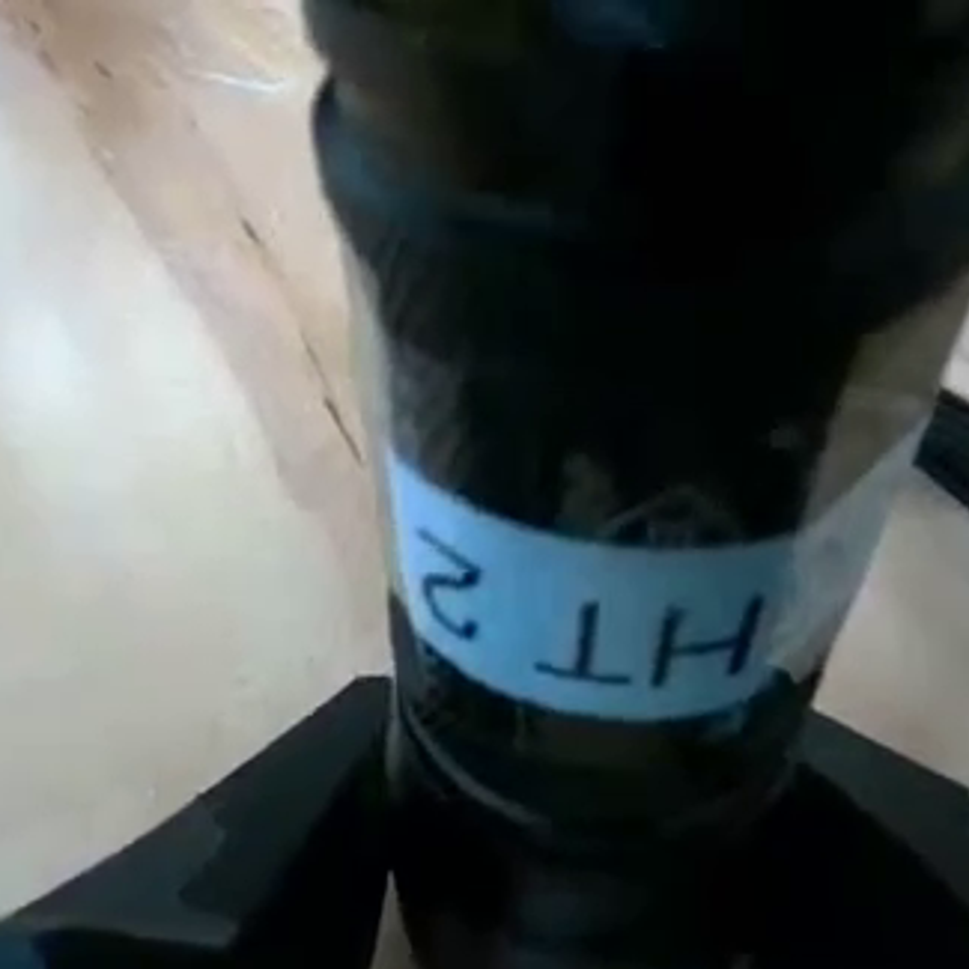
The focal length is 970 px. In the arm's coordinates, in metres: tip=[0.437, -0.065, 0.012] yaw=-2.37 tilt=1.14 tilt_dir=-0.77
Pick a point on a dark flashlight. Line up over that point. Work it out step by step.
Dark flashlight: pixel (612, 597)
Where the gripper would land: (554, 749)
Gap right in the picture ≈ 0.001 m
Gap up in the picture ≈ -0.028 m (as if seen from straight overhead; perspective puts the point's pixel above the landing spot)
Picture right, in the arm's axes = (cos(yaw), sin(yaw)) = (cos(-2.37), sin(-2.37)) = (-0.717, -0.697)
Picture up, in the arm's axes = (-sin(yaw), cos(yaw)) = (0.697, -0.717)
Move = gap right · picture right + gap up · picture up = 0.001 · (-0.717, -0.697) + (-0.028) · (0.697, -0.717) = (-0.020, 0.019) m
New position = tip + move = (0.437, -0.065) + (-0.020, 0.019) = (0.417, -0.046) m
Length of the move = √((-0.020)² + 0.019²) = 0.028 m
Lined up already (within 0.02 m)? 0.028 ≥ 0.02, so no
